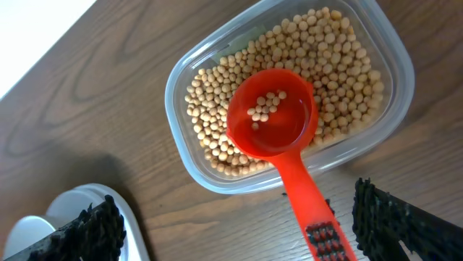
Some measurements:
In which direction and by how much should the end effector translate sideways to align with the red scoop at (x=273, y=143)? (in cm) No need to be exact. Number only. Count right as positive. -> +3
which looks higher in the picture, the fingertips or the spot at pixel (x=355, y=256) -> the fingertips
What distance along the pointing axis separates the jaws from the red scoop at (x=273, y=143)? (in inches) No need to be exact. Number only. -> 3
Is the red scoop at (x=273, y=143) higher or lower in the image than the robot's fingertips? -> higher
